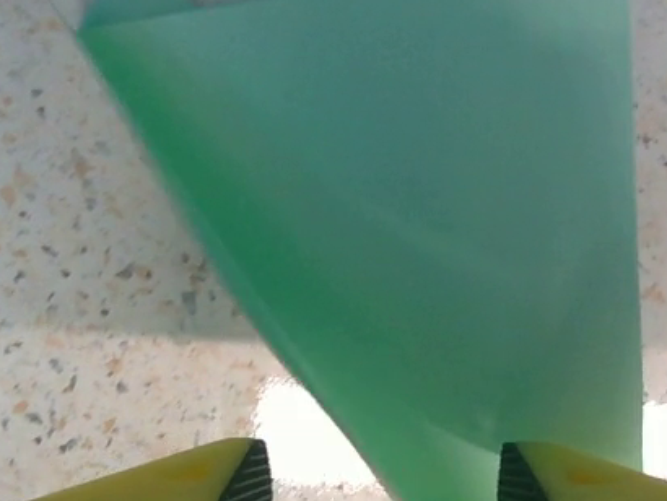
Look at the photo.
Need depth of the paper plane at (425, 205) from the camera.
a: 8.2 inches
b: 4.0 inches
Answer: b
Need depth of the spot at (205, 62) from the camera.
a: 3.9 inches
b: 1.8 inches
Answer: a
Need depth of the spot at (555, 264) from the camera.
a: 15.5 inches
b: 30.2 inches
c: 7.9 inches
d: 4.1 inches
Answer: d
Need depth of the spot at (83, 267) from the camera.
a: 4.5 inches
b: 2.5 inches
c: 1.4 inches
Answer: a
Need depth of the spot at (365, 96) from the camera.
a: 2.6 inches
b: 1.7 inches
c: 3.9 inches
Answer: c
